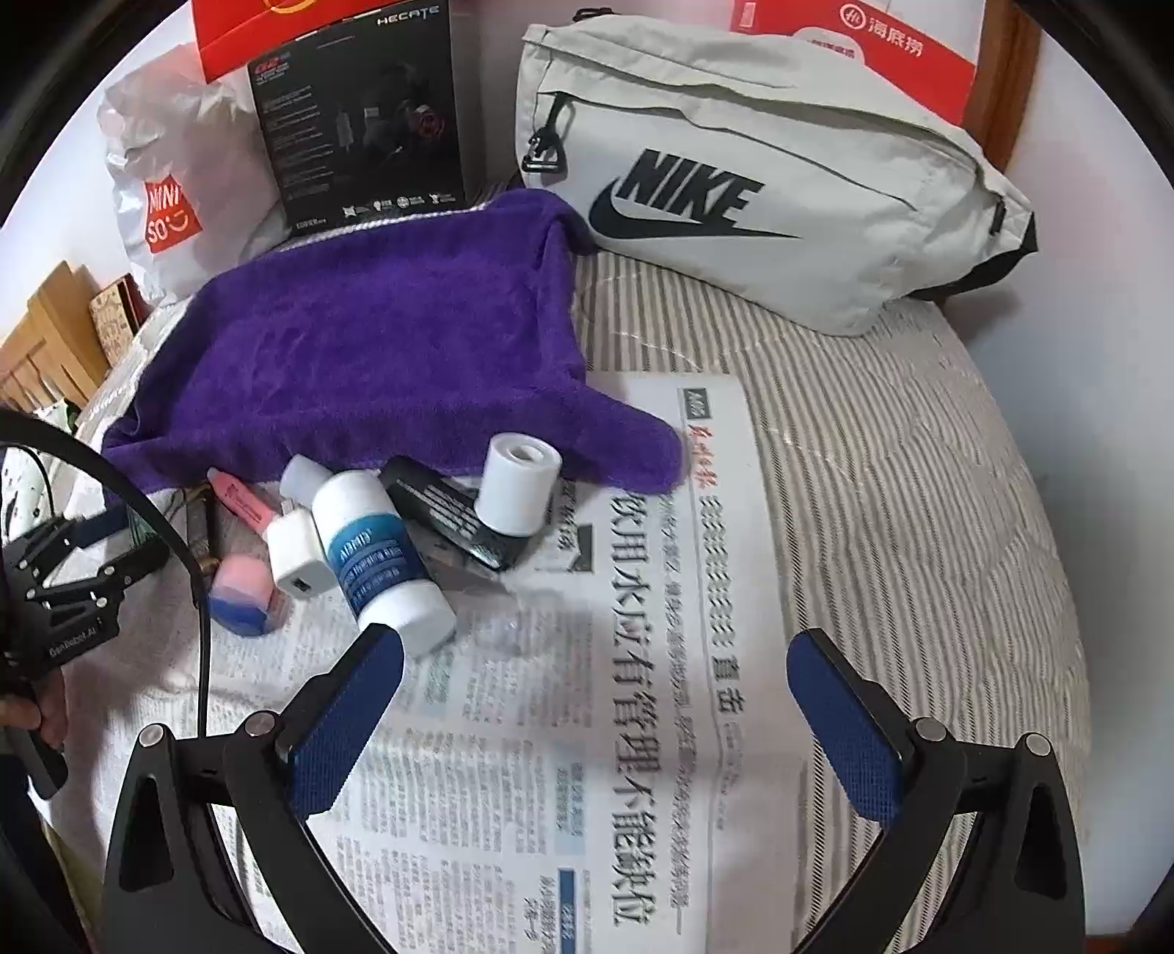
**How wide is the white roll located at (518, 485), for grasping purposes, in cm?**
2.9 cm

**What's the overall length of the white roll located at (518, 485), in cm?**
4.1 cm

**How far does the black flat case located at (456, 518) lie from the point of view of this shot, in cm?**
18.4 cm

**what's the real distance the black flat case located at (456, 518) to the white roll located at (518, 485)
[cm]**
3.6 cm

